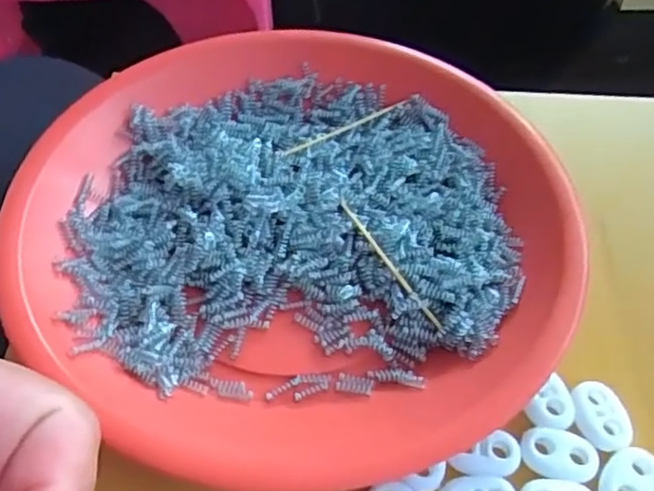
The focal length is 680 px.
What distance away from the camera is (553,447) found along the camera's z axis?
0.670 ft

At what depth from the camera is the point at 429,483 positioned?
0.652 feet

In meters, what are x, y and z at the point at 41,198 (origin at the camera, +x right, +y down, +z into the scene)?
(-0.101, -0.016, 0.236)

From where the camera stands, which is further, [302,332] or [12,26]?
[12,26]

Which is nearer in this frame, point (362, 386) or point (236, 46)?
point (362, 386)

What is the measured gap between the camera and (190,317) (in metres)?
0.226

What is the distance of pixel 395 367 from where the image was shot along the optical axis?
22.1cm

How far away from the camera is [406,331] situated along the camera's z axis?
0.225 m

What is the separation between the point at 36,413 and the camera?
0.132 meters

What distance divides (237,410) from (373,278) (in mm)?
65

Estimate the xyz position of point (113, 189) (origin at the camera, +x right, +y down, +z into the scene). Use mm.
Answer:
(-82, -22, 258)

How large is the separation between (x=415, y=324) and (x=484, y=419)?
44 mm

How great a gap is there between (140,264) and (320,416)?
0.083 metres

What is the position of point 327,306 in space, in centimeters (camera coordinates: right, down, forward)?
(0.0, 2.1, 23.2)

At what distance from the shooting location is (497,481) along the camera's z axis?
0.198m

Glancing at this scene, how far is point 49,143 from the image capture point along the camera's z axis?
24.4 cm

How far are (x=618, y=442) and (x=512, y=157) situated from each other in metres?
0.106

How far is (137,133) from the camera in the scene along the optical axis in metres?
0.267

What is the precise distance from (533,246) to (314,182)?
8.2 centimetres

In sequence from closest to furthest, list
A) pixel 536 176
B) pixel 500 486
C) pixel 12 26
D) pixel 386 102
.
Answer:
pixel 500 486
pixel 536 176
pixel 386 102
pixel 12 26

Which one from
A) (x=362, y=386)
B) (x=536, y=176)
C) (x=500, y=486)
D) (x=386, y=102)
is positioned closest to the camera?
(x=500, y=486)

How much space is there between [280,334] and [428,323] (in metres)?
0.050

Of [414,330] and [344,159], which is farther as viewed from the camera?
[344,159]
